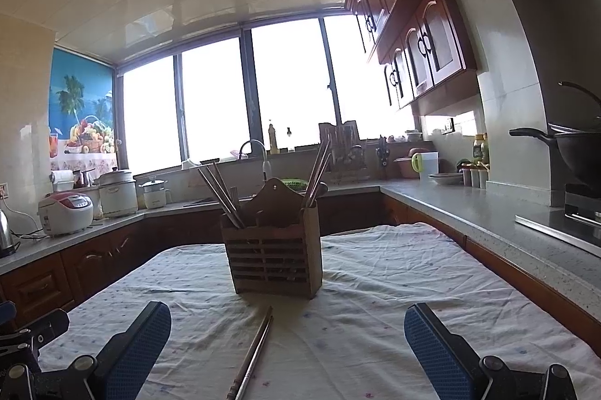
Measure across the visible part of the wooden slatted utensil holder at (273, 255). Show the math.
Real size ≈ 18.2 cm
Opposite edges: (266, 181), (275, 294)
Size in pixels = sqrt((275 - 266)^2 + (294 - 181)^2) = 113 px
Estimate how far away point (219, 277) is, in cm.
52.7
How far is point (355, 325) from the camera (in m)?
0.310
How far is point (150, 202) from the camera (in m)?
1.734
